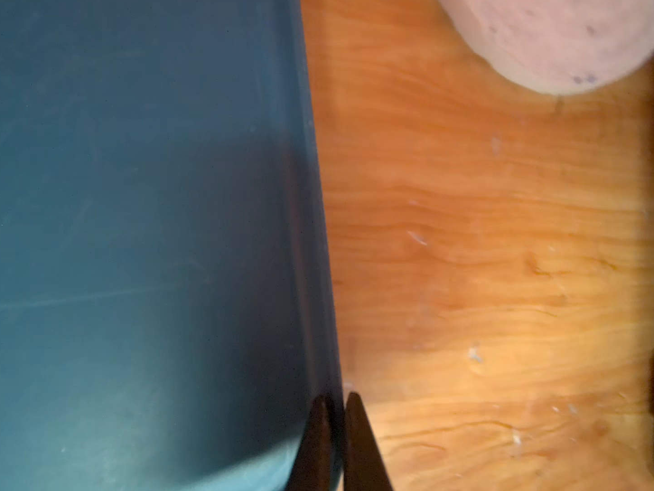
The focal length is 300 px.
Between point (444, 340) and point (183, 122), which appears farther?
point (444, 340)

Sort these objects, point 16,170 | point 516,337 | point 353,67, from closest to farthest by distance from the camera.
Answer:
point 16,170, point 353,67, point 516,337

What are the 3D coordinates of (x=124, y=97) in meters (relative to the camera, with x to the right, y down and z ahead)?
(-0.053, -0.037, 0.081)

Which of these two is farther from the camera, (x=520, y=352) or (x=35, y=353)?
(x=520, y=352)

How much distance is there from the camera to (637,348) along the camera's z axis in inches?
5.45

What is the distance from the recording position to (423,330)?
0.370ft

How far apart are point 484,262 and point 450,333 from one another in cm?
2.9

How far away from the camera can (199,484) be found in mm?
95

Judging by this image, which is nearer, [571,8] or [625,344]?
[571,8]

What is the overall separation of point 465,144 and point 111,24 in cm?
11.4

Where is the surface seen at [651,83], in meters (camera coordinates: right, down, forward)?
(0.146, -0.068, 0.129)

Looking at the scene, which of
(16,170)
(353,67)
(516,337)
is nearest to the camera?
(16,170)

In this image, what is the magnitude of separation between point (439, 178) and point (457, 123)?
20mm

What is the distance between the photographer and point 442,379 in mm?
116

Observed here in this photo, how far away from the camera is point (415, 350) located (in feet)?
0.37

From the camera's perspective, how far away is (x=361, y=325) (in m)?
0.11

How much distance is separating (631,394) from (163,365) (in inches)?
7.89

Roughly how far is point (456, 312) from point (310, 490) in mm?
78

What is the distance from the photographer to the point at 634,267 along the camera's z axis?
0.441 feet

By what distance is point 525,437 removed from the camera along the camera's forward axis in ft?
0.42

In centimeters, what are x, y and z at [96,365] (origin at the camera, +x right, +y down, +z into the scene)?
(-6.2, 3.0, 8.5)

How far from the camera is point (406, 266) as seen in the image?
0.11 m

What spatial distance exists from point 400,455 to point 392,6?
0.15m
